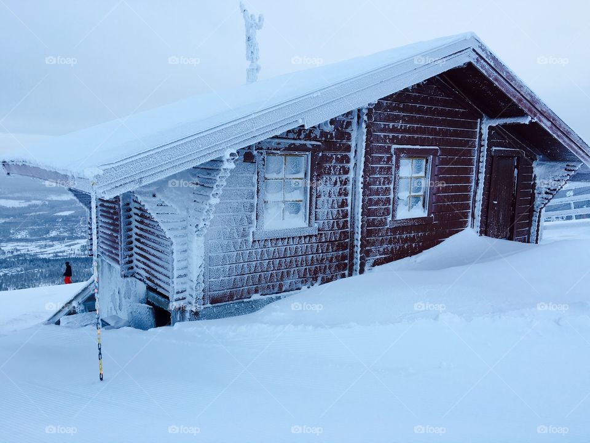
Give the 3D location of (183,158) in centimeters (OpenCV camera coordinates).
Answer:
(-122, -69, 476)

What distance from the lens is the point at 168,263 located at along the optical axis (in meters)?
6.48

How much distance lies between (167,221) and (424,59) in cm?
466

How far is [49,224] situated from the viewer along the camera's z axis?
114 ft

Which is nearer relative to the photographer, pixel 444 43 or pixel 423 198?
pixel 444 43

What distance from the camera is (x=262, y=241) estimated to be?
668 centimetres

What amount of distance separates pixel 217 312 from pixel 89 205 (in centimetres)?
428

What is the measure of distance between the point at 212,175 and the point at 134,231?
9.30 ft

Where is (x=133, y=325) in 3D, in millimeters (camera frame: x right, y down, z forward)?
(-2879, 1852, 7723)

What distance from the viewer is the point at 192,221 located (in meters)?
5.97

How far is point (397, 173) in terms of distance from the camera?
26.1ft

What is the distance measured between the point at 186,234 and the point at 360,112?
11.6 ft

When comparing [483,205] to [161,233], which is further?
[483,205]

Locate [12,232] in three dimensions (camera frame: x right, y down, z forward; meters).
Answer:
(-21.37, 0.86, 32.88)

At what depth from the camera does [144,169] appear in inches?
175

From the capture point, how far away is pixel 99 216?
8906mm

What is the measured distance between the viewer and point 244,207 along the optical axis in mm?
6441

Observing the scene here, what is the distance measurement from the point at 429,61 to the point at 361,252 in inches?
131

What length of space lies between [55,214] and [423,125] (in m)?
38.7

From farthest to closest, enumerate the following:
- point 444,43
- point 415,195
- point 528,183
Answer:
point 528,183 > point 415,195 > point 444,43

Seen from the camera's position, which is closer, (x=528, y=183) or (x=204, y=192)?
(x=204, y=192)

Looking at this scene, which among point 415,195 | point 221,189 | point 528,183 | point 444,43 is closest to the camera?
point 221,189

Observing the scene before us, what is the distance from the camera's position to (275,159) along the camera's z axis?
670 cm
